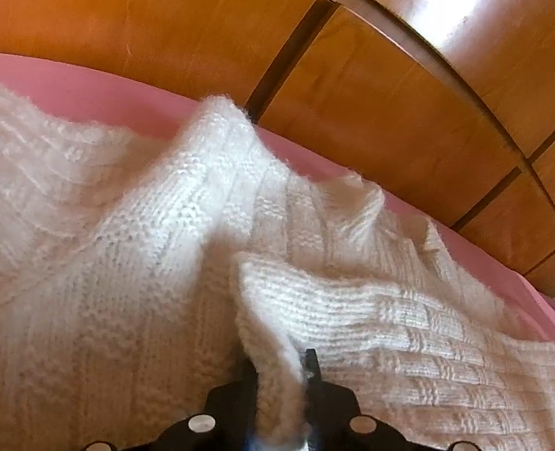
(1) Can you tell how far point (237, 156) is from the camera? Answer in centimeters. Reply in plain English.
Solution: The depth of point (237, 156) is 17.2 centimeters.
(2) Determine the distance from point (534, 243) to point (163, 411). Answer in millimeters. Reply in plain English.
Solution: The distance from point (534, 243) to point (163, 411) is 775 millimeters.
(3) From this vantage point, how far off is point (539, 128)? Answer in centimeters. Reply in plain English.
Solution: From the viewpoint of this photo, point (539, 128) is 36.7 centimeters away.
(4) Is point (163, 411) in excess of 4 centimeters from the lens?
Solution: yes
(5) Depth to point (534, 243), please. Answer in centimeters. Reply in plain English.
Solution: Point (534, 243) appears at a camera distance of 57.8 centimeters.
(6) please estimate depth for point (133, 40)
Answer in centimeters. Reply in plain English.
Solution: Relative to the camera, point (133, 40) sits at a depth of 24.9 centimeters.
